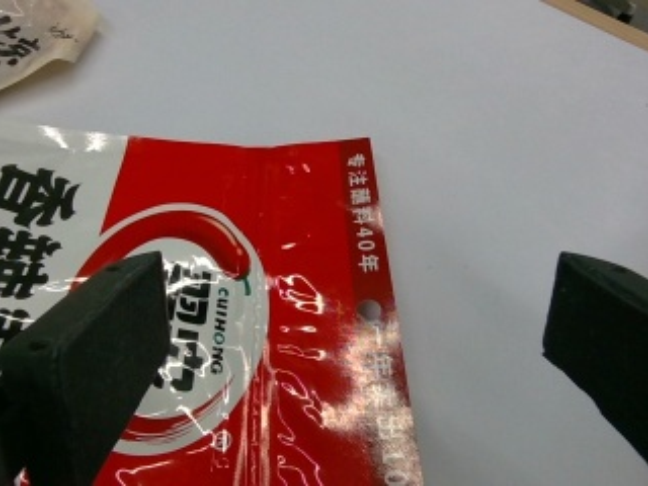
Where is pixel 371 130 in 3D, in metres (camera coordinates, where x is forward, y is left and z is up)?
(0.210, -0.023, 0.054)

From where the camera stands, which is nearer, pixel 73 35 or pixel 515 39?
pixel 73 35

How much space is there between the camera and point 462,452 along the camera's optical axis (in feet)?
0.436

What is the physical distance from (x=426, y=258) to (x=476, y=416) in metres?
0.060

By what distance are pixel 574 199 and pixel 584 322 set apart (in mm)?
145

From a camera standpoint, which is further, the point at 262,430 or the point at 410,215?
the point at 410,215

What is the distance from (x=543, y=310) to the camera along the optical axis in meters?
0.168

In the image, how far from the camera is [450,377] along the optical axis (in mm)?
146

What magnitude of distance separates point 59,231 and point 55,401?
4.38 inches

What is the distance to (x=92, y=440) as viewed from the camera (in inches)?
2.46

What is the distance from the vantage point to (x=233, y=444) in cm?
11.9

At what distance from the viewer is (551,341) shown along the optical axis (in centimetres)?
9.5

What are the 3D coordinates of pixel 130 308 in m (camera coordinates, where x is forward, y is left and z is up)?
(0.076, 0.034, -0.011)

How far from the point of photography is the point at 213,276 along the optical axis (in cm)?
14.9

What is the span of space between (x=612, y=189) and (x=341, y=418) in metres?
0.182

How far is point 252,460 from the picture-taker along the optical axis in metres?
0.118

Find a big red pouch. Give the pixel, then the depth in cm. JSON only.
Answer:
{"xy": [225, 231], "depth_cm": 16.0}

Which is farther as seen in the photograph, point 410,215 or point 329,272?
point 410,215
